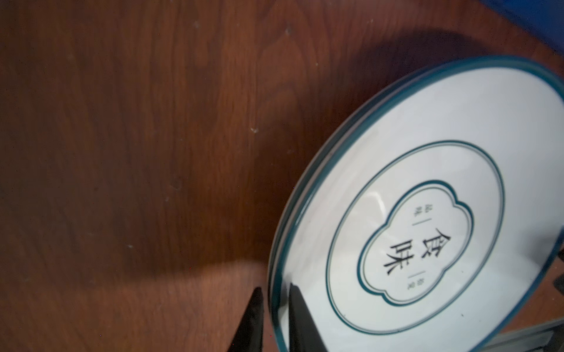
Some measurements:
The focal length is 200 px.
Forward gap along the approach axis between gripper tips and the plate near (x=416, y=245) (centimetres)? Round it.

About 4 cm

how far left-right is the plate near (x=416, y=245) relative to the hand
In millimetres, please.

91 mm to the right

